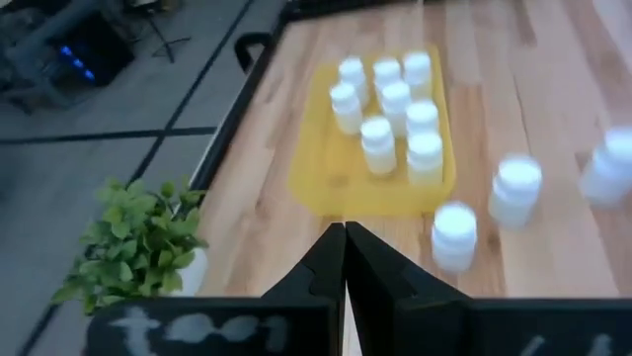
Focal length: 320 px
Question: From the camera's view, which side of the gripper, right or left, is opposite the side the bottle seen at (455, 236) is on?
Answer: left

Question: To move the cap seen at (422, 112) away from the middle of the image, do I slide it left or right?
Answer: right

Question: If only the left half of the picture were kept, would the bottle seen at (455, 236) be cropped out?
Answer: yes

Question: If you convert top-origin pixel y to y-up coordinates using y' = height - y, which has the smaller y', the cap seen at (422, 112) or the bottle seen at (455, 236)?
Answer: the bottle

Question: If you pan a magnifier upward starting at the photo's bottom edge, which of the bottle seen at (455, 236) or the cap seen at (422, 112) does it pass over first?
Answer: the bottle

